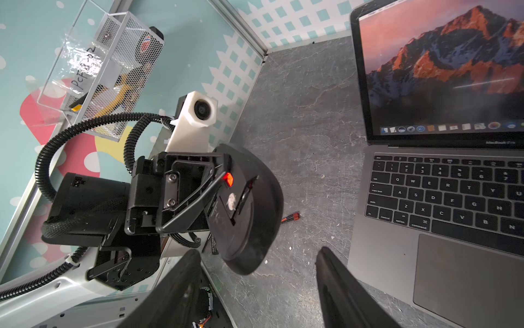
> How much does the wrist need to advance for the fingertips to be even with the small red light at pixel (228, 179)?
45 mm
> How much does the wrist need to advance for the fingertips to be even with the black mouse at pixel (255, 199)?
19 mm
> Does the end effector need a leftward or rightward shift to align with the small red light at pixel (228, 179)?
left
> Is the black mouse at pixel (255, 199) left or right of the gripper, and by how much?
left by 2 mm
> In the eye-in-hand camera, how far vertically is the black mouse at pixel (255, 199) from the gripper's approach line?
up by 24 mm
